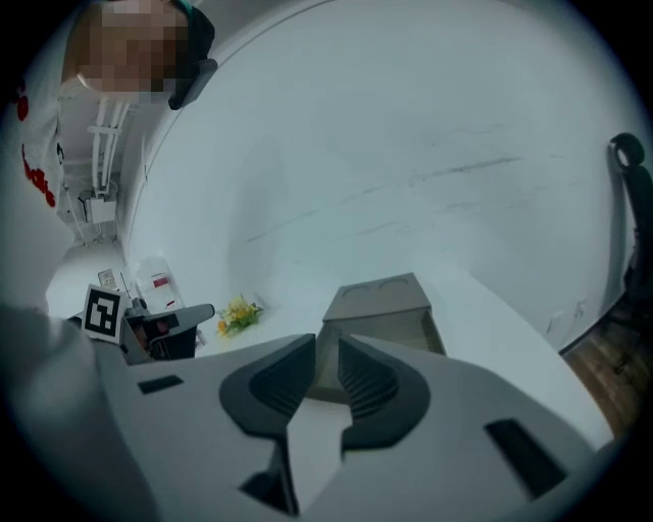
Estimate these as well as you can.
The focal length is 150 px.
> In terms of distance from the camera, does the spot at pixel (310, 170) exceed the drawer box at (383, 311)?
yes
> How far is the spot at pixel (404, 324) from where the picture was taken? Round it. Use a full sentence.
The range from the camera to the spot at pixel (404, 324) is 29 cm.
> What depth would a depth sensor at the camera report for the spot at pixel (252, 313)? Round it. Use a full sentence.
Seen from the camera, the spot at pixel (252, 313) lies at a depth of 53 cm.
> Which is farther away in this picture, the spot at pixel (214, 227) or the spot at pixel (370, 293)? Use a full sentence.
Given the spot at pixel (214, 227) and the spot at pixel (370, 293), the farther one from the lens is the spot at pixel (214, 227).
